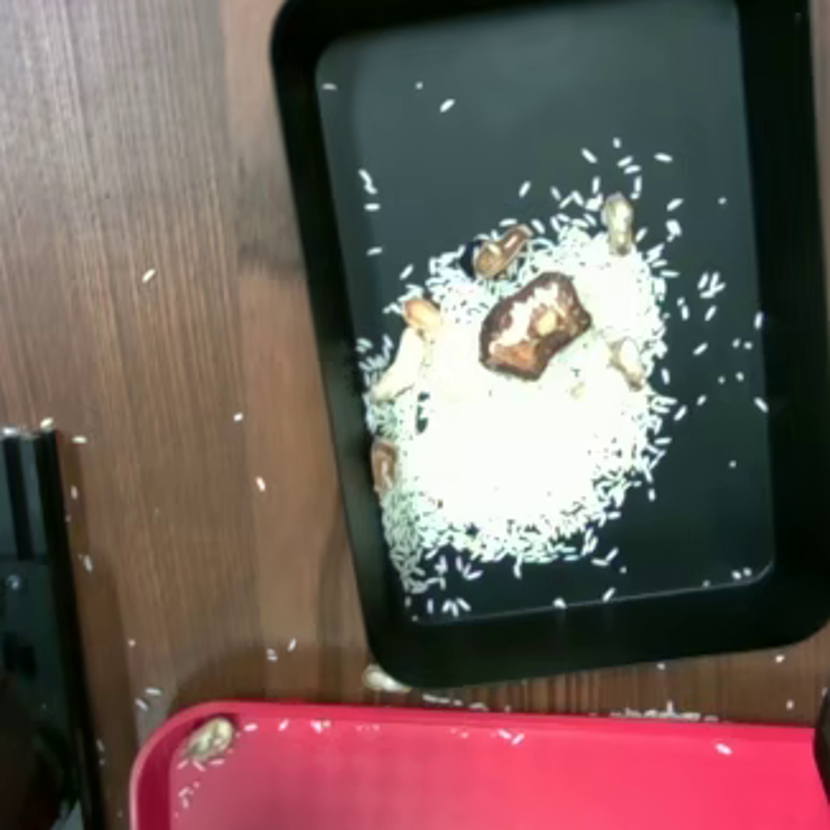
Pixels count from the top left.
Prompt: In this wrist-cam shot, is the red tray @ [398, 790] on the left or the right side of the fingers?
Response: left

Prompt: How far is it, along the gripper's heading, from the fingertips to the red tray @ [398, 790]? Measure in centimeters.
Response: 19.3 centimeters

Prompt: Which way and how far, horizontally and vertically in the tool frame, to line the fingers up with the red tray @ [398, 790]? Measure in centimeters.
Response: 1.1 centimeters to the left, 25.0 centimeters down

